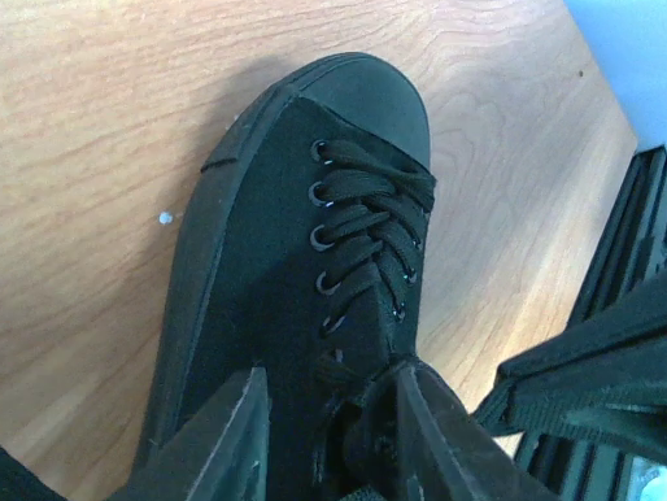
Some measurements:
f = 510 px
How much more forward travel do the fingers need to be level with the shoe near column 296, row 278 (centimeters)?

roughly 6.0 cm

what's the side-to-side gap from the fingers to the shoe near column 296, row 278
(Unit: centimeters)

left by 1.1 cm

